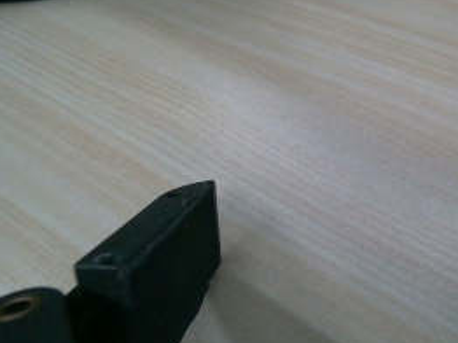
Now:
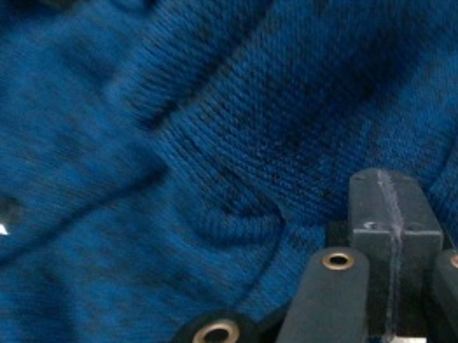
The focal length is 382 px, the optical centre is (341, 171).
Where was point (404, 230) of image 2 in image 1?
moved
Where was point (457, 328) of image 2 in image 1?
on the gripper
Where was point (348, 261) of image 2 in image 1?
on the gripper
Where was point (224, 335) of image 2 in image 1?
on the gripper
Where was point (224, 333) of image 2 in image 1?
on the gripper
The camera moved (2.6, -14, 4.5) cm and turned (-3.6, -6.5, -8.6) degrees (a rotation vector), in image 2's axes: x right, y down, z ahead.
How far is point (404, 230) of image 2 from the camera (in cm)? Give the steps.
Match in image 1: it moved, so can't triangulate
Depth ≈ 8.0 cm
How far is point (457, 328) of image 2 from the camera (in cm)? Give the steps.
Match in image 1: it moves with the camera, so can't triangulate
Depth ≈ 6.0 cm
